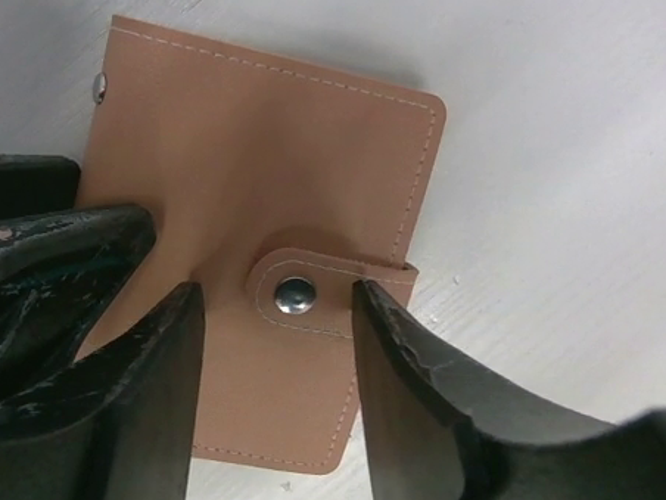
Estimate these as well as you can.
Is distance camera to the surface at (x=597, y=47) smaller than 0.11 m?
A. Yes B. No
B.
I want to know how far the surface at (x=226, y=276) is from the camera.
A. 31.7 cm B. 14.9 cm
B.
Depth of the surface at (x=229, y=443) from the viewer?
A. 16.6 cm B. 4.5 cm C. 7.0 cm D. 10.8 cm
A.
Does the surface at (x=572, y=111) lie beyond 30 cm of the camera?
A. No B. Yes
A.
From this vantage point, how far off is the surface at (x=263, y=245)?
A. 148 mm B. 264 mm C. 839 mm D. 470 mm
A.
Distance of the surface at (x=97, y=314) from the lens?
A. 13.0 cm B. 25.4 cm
A.
